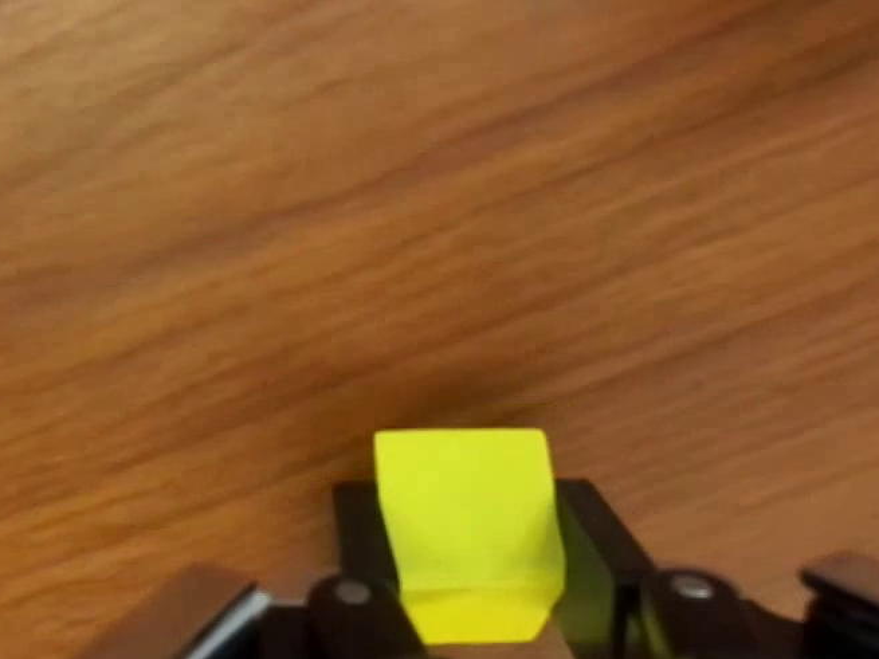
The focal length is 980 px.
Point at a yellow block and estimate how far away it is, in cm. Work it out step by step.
Location: (473, 520)
Opposite edges: (459, 428), (486, 645)
Span in the image = √((486 − 459)² + (645 − 428)²) = 219 px
Actual span ≈ 3.6 cm
Distance = focal length × actual span ÷ span in the image = 980 × 3.6 ÷ 219 = 16.1 cm
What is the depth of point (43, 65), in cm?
16.2
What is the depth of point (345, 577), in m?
0.129
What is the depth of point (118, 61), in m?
0.162
